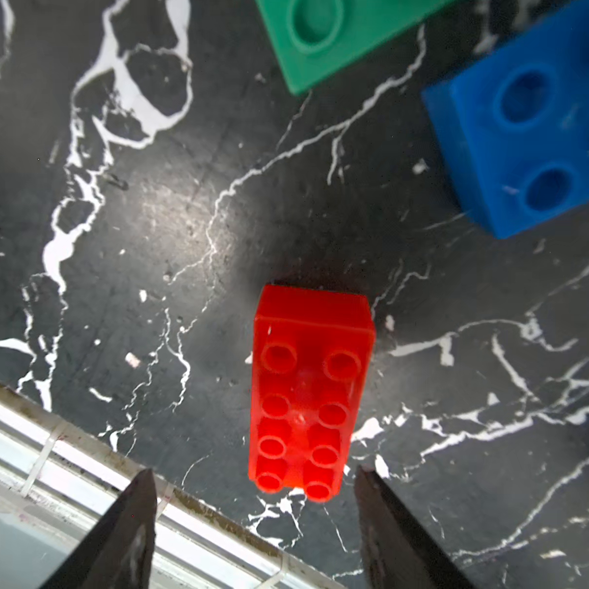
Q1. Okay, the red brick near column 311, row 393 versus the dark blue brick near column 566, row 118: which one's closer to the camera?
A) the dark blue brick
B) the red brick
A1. A)

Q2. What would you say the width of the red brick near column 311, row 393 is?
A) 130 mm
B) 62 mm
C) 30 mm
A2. C)

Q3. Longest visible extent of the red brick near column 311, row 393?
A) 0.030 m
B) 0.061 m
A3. B)

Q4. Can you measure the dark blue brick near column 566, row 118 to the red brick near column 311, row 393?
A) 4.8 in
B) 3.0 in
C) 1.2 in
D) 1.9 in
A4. B)

